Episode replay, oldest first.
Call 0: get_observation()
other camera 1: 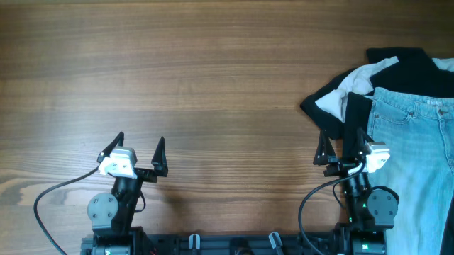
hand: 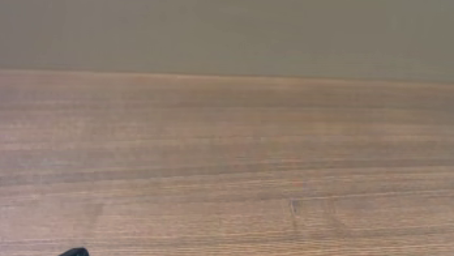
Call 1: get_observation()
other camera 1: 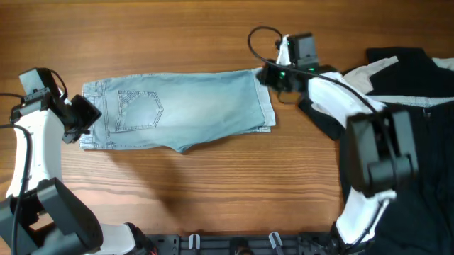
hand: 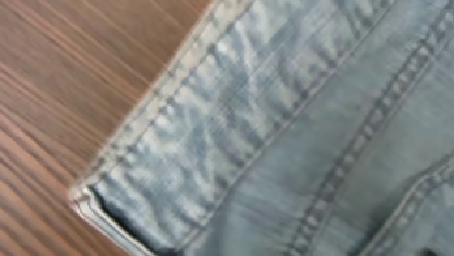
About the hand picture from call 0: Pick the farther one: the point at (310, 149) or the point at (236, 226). The point at (310, 149)
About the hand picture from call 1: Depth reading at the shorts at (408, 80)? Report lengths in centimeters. 17.9 cm
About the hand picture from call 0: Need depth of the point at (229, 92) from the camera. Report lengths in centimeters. 57.5 cm
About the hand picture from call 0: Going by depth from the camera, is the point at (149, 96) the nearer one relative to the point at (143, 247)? No
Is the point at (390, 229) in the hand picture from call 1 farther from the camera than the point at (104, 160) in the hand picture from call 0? No
